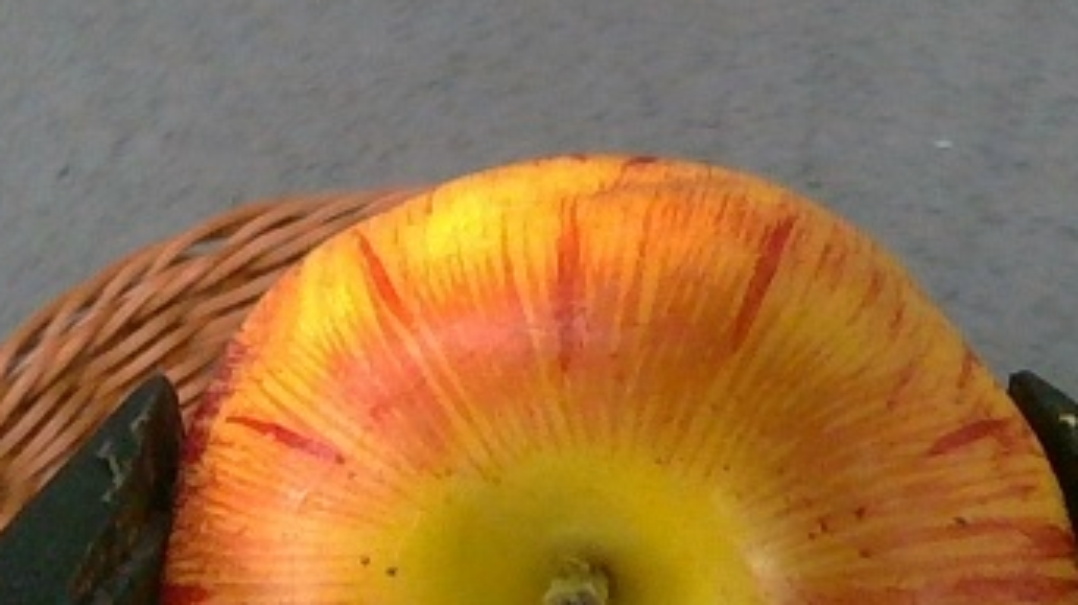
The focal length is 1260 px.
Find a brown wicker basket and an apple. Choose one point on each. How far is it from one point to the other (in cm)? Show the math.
Brown wicker basket: pixel (161, 311), depth ~ 26.9 cm
Apple: pixel (622, 531), depth ~ 8.0 cm
Gap in the image plane ~ 7.5 cm
Depth gap = 26.9 - 8.0 = 18.9 cm
Straight-line distance = sqrt(gap in the image plane**2 + depth gap**2) = sqrt(7.5**2 + 18.9**2) = 20.3 cm
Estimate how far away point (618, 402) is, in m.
0.081
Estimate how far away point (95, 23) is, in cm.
41.5
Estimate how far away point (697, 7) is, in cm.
38.4
